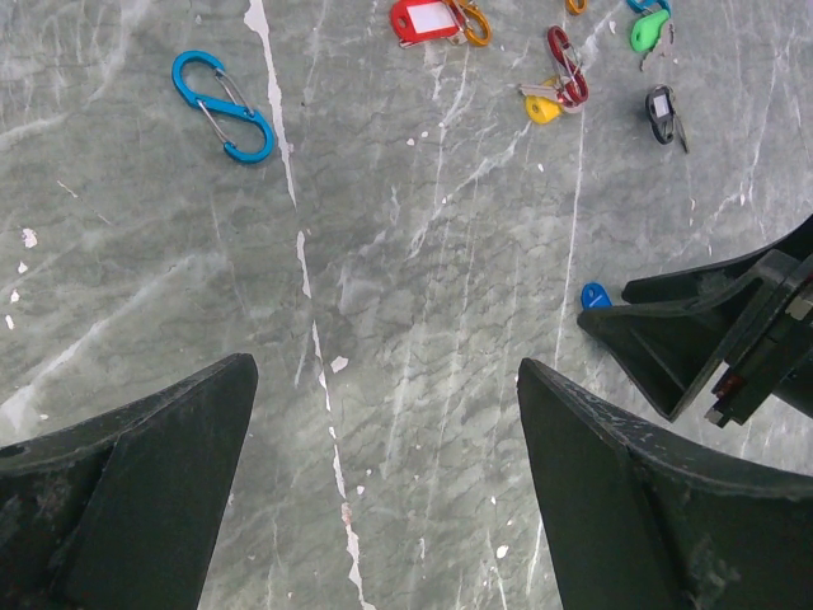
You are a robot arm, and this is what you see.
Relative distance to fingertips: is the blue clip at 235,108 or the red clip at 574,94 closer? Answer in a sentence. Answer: If you compare the blue clip at 235,108 and the red clip at 574,94, the one nearest the gripper jaws is the blue clip.
